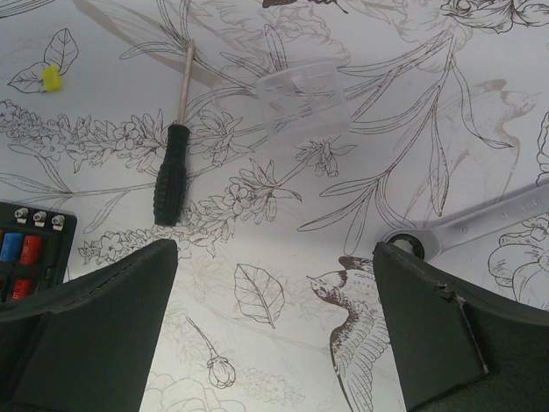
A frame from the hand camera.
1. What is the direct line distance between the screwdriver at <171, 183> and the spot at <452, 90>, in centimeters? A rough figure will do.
21 cm
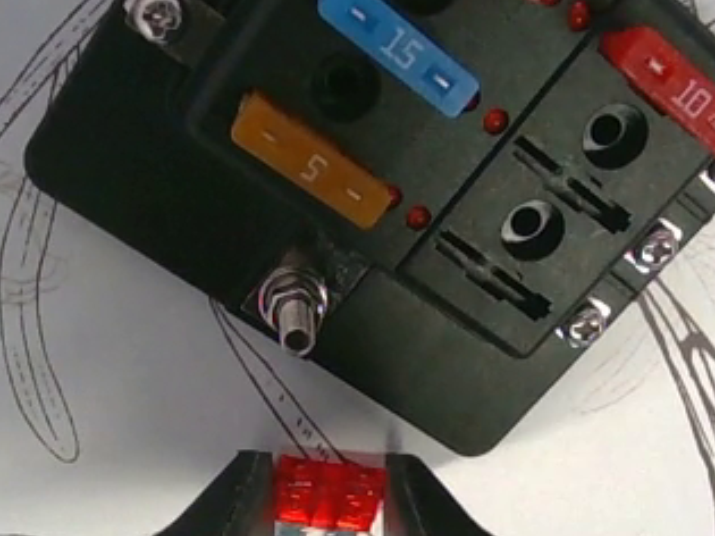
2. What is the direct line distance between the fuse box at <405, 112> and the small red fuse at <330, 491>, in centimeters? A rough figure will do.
7 cm
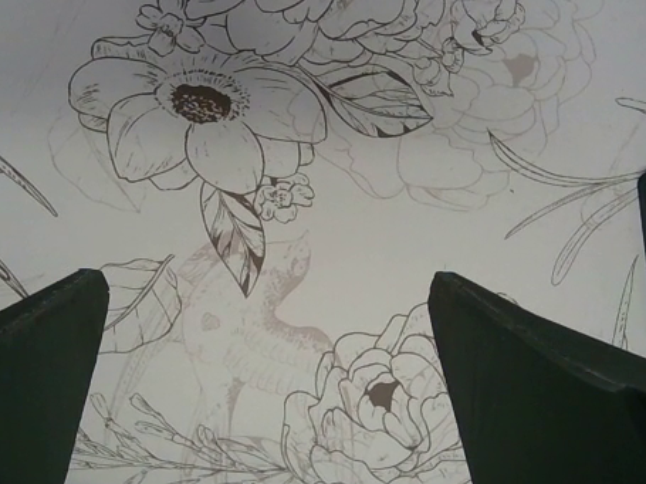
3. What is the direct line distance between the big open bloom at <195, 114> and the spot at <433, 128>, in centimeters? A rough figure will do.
10 cm
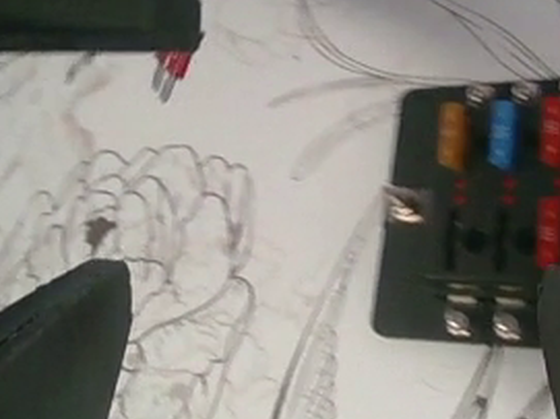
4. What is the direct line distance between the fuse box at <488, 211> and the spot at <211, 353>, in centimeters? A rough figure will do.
12 cm
